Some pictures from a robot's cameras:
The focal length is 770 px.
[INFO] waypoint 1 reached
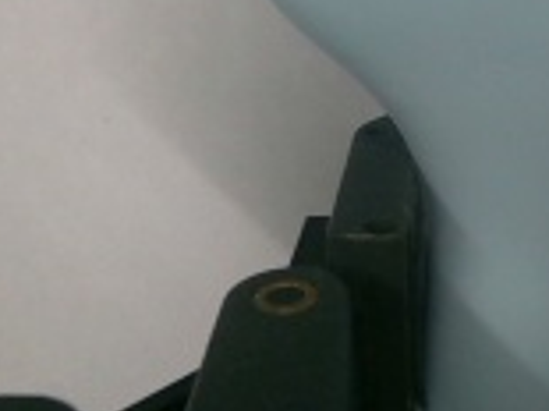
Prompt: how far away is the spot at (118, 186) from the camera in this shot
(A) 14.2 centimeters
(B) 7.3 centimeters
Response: A

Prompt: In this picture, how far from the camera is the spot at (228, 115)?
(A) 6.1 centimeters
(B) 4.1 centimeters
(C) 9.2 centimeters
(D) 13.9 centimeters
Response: D

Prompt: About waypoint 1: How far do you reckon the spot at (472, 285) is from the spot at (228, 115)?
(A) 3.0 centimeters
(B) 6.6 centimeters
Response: B

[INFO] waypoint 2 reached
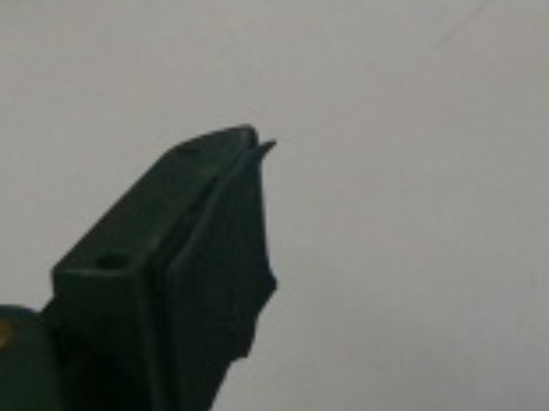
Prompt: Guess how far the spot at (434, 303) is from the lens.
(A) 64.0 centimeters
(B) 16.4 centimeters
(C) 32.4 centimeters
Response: B

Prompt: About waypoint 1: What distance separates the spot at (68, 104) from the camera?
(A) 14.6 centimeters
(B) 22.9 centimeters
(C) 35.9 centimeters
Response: A

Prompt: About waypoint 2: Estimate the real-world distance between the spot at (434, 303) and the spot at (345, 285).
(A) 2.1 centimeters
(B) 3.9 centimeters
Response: A

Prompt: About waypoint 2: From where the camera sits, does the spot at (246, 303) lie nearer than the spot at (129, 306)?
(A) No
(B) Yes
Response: A

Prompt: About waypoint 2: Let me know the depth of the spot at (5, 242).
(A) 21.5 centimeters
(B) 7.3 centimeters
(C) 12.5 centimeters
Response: A

